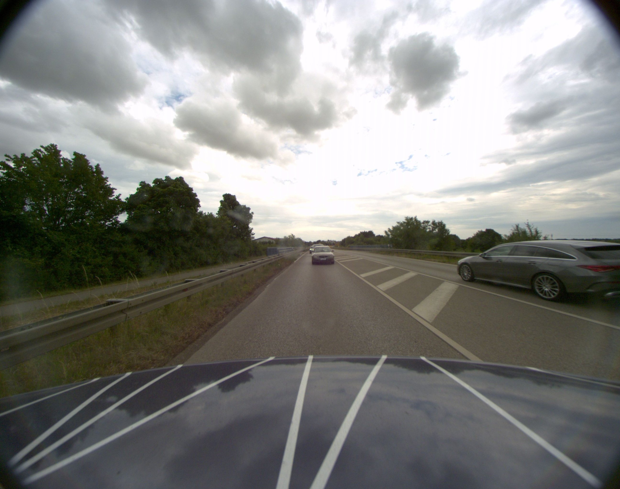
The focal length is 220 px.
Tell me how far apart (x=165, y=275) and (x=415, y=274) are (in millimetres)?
15692

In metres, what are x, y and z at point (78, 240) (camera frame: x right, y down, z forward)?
(-13.14, -0.36, 12.28)

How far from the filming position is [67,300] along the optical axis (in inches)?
360

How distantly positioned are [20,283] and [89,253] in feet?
9.16

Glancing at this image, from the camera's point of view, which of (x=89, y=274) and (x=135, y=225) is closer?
(x=89, y=274)

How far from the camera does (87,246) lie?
12.4m

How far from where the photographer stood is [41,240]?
10550mm

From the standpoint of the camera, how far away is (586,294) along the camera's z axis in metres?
4.34

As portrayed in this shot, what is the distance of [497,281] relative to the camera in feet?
21.3

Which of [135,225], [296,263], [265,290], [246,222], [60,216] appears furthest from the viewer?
[246,222]

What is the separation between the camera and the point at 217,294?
21.4 feet

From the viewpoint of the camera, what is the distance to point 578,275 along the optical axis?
4495 mm

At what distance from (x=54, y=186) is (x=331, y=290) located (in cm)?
1546

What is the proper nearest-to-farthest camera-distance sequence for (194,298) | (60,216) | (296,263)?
1. (194,298)
2. (60,216)
3. (296,263)

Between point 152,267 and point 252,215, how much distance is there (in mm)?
12153

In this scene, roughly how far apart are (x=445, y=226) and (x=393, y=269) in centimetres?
2038

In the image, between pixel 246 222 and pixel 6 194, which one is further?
pixel 246 222

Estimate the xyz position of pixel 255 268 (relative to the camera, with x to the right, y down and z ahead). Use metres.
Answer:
(-2.62, 1.01, 10.29)

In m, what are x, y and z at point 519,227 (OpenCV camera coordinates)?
(11.63, -1.07, 12.15)

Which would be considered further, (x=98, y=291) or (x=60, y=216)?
(x=60, y=216)

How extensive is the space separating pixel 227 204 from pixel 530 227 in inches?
988

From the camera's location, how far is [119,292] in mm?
10207

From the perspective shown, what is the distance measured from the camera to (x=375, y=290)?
24.9ft
